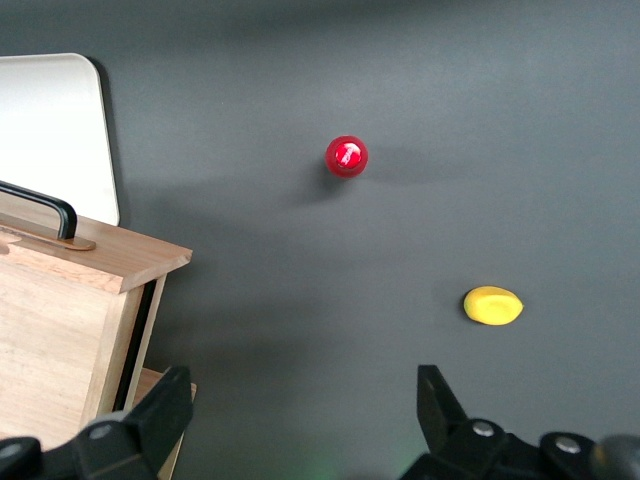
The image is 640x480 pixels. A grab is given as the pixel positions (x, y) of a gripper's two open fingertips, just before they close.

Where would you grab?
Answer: [[325, 138], [367, 174]]

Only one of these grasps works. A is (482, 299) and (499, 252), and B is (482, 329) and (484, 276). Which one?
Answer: B

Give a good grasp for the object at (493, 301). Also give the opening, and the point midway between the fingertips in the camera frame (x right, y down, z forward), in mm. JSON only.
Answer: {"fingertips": [[487, 325], [490, 280]], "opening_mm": 74, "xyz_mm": [261, 100, 609]}

